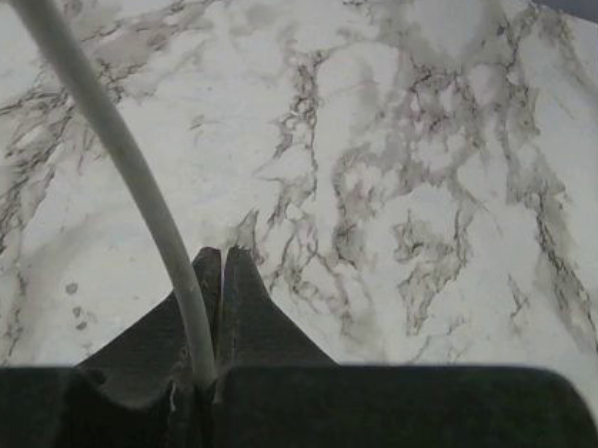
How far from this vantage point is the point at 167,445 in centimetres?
5.0

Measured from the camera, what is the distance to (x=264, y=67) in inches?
15.46

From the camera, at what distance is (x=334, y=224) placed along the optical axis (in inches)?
13.26

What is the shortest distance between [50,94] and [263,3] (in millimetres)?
169

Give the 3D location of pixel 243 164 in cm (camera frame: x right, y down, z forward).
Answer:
(-3.2, -3.4, 34.5)

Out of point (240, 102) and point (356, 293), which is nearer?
point (356, 293)

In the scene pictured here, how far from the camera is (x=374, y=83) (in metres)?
0.408

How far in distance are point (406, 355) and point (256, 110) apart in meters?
0.166

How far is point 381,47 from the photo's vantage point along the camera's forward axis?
43.1 cm

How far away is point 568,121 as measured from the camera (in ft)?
1.418

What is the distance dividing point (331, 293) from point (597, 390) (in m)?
0.139

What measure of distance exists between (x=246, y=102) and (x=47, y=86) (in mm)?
117

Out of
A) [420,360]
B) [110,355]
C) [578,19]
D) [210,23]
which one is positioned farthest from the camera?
[578,19]

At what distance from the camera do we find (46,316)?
271mm

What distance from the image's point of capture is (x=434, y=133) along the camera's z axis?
39.6 cm

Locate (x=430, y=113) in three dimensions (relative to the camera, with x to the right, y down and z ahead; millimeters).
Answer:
(85, -73, 405)

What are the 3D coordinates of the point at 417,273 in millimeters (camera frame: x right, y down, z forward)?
(62, 25, 332)

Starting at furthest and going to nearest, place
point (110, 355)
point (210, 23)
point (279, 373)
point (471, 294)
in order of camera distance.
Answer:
point (210, 23), point (471, 294), point (110, 355), point (279, 373)

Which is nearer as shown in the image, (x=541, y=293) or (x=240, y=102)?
(x=541, y=293)

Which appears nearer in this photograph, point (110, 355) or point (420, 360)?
point (110, 355)

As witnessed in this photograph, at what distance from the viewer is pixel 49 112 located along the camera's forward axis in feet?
1.092

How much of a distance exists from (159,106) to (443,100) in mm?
188

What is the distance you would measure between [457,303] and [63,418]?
0.311 meters
